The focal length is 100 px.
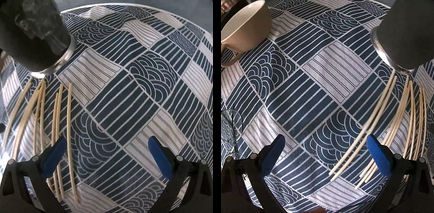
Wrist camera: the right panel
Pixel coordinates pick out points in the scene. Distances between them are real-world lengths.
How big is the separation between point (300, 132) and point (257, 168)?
76 millimetres

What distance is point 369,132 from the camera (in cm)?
12.7

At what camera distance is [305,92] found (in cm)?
12.7

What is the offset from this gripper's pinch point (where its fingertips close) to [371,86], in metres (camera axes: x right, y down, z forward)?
(0.067, -0.064, 0.003)

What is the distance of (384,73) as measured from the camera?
13.7 centimetres

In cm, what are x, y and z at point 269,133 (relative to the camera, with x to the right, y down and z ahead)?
(-8.1, 3.7, 11.9)

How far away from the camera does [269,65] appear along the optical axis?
0.409 ft

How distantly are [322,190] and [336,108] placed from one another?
0.132 metres

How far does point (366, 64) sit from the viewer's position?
135mm

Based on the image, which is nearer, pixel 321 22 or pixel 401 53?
pixel 401 53

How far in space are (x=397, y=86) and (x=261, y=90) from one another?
215 millimetres

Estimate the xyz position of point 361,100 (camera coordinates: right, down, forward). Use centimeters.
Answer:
(4.7, -0.7, 13.1)

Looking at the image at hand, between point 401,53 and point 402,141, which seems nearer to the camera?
point 401,53

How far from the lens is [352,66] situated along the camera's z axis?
13.3 centimetres

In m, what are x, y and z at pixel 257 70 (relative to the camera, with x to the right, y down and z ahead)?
(-0.110, -0.057, 0.124)

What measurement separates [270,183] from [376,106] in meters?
0.211

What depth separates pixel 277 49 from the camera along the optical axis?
127 millimetres

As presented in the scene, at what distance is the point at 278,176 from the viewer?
11.5cm

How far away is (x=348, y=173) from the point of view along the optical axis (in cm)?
12.4

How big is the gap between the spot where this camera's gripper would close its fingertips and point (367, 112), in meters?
0.064

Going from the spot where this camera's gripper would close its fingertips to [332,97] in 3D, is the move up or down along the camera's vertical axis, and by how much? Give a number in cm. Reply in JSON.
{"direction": "up", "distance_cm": 4.7}

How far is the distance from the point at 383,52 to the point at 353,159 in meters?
0.175

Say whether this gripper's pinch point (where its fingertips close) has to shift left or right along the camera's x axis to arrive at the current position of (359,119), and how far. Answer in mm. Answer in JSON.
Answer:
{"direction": "right", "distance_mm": 45}

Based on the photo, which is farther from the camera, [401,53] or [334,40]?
[334,40]

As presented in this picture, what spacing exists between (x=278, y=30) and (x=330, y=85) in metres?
0.145
